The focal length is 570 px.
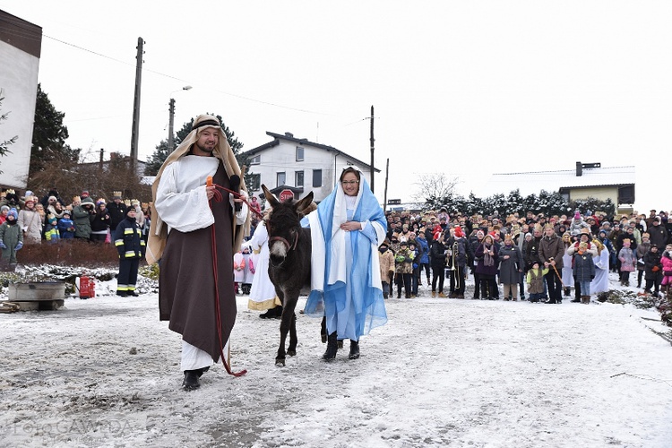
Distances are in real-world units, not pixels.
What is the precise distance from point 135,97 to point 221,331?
21061 millimetres

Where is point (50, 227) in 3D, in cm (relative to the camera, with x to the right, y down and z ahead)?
(-810, 9, 1620)

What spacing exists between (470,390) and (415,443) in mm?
1520

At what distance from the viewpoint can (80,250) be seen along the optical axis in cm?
1552

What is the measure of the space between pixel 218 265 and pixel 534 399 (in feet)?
9.96

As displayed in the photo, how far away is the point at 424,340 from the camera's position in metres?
7.84

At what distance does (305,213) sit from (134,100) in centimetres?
1949

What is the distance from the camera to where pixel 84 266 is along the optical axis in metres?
15.4

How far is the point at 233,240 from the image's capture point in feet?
19.5

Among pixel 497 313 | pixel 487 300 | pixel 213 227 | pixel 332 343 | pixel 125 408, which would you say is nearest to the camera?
pixel 125 408

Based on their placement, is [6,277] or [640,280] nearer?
[6,277]

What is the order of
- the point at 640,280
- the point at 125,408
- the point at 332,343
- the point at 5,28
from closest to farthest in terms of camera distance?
1. the point at 125,408
2. the point at 332,343
3. the point at 640,280
4. the point at 5,28

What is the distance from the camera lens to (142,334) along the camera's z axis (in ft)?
26.0

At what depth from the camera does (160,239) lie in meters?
5.69

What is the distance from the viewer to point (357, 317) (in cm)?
656

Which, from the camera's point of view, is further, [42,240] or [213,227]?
[42,240]

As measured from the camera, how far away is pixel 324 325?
23.6ft

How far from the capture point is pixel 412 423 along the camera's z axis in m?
4.10

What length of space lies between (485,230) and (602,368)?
13.4 m

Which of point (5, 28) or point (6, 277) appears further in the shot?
point (5, 28)

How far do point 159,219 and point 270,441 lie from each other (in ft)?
9.02

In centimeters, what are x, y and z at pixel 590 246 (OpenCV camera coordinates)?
(750, 67, 1680)

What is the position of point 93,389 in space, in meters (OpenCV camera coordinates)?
(-2.07, 1.41, 4.88)
